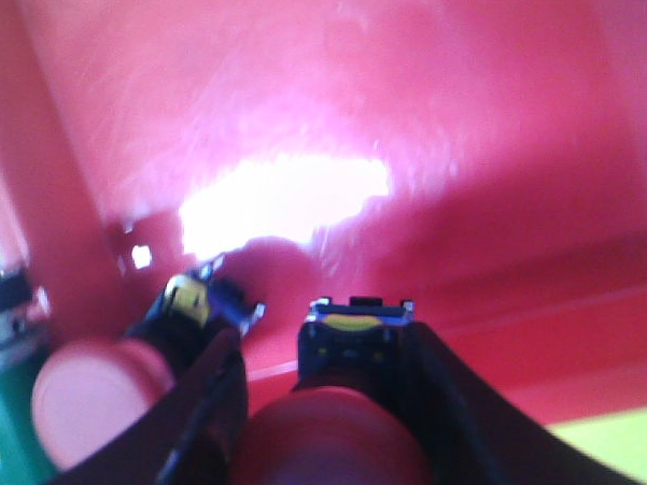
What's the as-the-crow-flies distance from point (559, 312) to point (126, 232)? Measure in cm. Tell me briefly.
Close to 16.1 centimeters.
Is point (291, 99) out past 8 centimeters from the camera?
Yep
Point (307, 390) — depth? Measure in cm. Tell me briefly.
Its depth is about 9.9 centimeters.
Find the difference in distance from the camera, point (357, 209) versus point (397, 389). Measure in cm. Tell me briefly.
It's 7.1 centimeters deeper.
